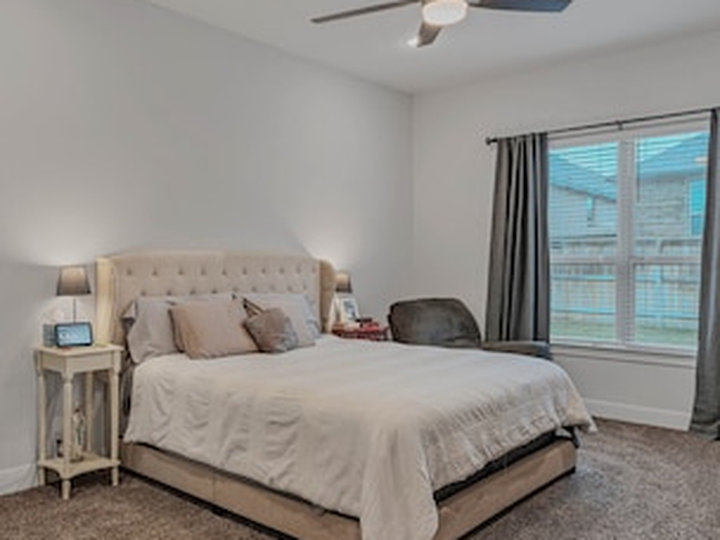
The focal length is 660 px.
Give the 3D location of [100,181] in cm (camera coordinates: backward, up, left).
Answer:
(-385, 54, 159)

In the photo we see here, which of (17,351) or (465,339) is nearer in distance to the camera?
(17,351)

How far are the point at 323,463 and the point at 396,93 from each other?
14.8 ft

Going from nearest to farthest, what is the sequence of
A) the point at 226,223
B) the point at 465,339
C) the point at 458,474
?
the point at 458,474
the point at 226,223
the point at 465,339

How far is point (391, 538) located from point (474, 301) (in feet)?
12.8

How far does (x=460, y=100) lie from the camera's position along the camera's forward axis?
6353 mm

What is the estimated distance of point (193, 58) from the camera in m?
4.44

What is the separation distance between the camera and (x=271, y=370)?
11.1ft

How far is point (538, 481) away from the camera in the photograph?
3695 mm

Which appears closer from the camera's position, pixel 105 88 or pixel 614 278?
pixel 105 88

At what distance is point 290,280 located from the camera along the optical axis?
5059 millimetres

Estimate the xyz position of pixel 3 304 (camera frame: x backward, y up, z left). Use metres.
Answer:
(-3.33, -0.19, 1.92)

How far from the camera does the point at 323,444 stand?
2773 mm

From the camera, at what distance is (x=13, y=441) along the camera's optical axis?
3.37 m

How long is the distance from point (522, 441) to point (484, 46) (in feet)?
10.2

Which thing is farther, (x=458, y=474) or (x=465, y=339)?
(x=465, y=339)

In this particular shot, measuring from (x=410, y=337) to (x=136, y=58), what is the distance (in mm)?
2910

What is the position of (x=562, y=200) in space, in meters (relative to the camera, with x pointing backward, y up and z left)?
(-5.91, 0.59, -1.66)

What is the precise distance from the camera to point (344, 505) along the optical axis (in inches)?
105

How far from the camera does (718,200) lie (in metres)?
5.02

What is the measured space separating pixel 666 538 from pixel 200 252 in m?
3.03

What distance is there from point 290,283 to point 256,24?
189cm

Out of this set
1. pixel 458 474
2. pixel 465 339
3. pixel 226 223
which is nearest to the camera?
pixel 458 474
